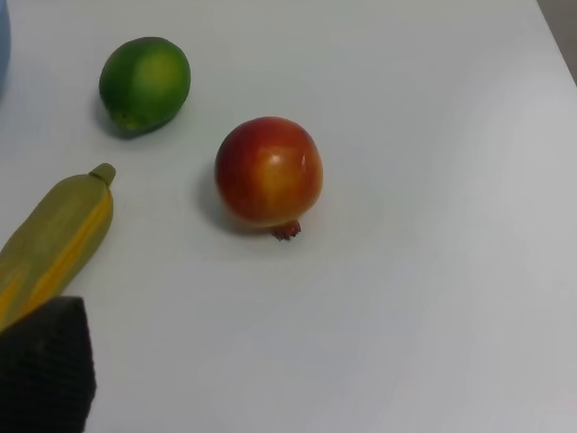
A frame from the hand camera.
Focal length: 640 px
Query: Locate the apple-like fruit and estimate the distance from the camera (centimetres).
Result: (269, 170), 43.0 cm
